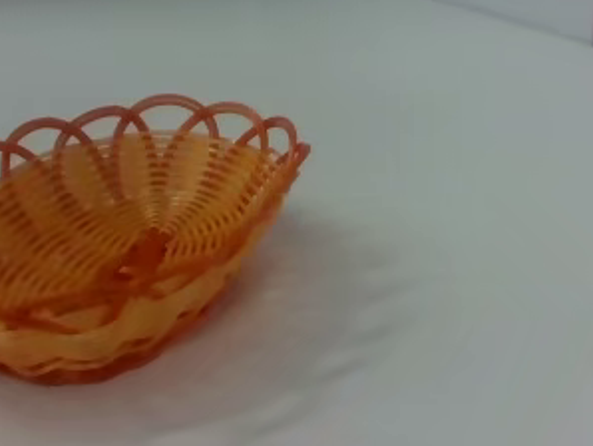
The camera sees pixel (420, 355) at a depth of 0.396 m.
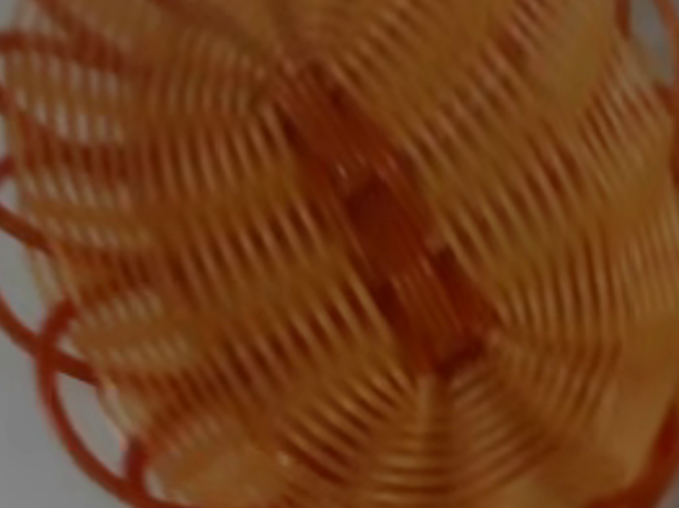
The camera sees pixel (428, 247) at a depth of 0.294 m.
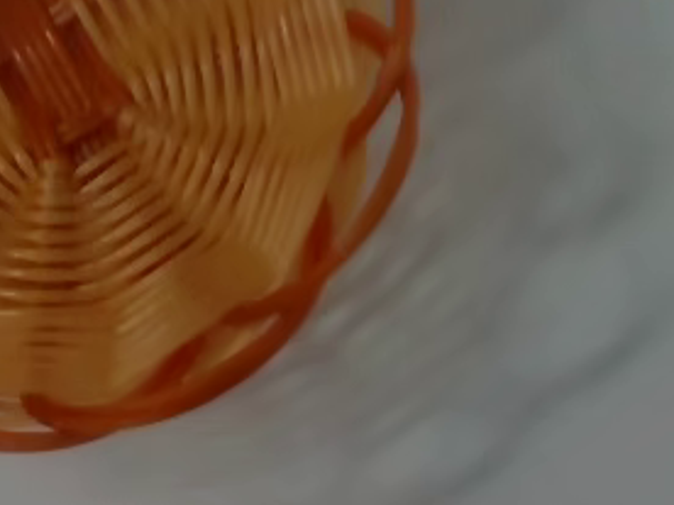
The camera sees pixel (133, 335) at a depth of 0.221 m.
